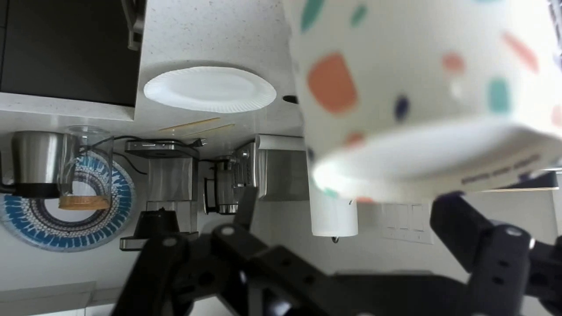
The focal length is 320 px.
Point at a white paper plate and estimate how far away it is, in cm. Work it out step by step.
Pixel: (211, 90)
Edge pixels: (144, 85), (276, 93)
Size in pixels = sqrt((276 - 144)**2 + (93 - 85)**2) = 132 px
Physical size ~ 21.8 cm
Depth = focal length * physical size / size in pixels = 320 * 21.8 / 132 = 52.8 cm
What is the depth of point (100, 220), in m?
1.24
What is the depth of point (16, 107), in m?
0.70
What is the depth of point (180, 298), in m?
0.11
